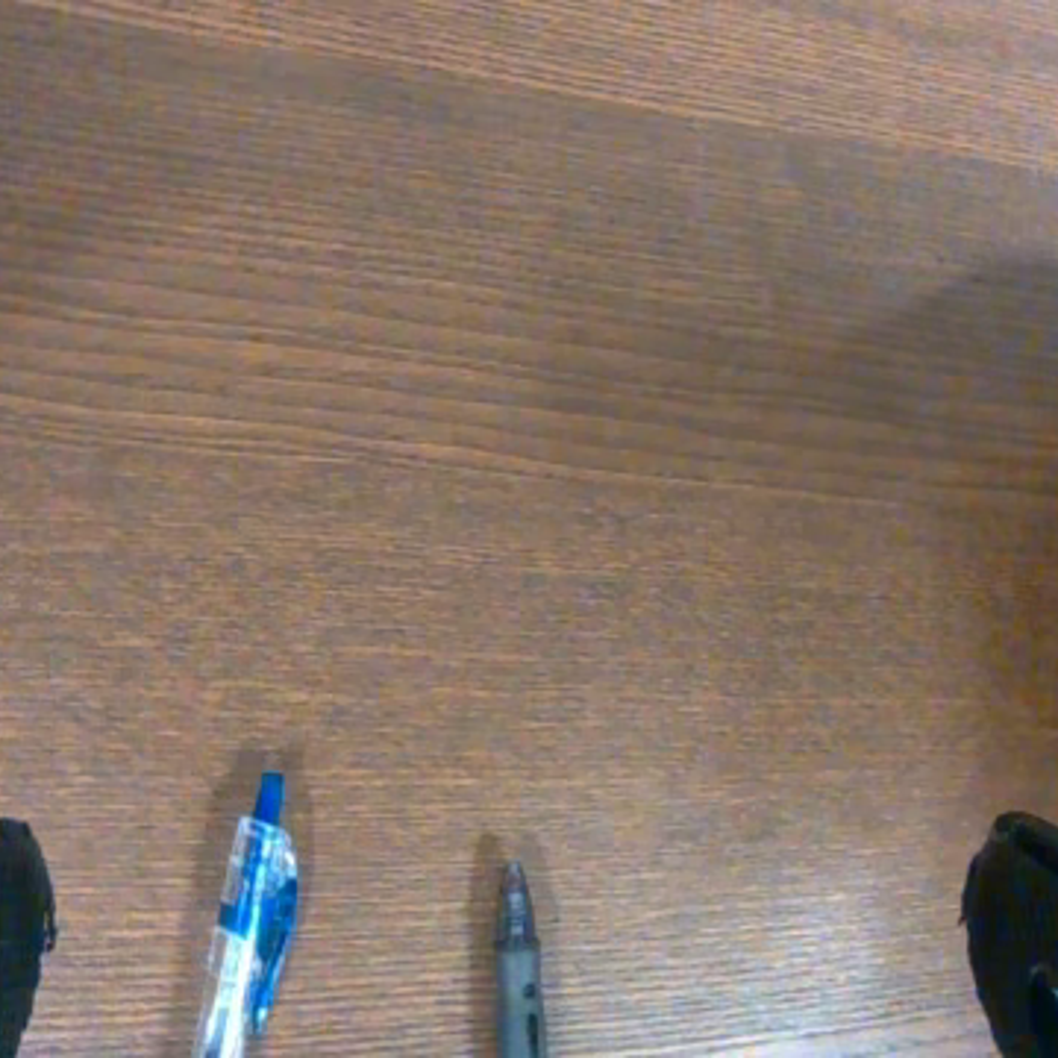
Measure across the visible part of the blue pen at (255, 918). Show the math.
True size ≈ 1.6 cm
Edges: (218, 911), (293, 927)
Size in the image = √((293 − 218)² + (927 − 911)²) = 77 px
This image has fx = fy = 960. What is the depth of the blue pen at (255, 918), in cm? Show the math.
Depth = focal length × true size / size in the image = 960 × 1.6 / 77 = 19.9 cm
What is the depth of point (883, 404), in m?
0.261
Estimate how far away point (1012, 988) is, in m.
0.087
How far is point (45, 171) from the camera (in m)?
0.222
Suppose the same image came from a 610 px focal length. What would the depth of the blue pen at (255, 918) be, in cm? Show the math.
Depth = focal length × true size / size in the image = 610 × 1.6 / 77 = 12.7 cm
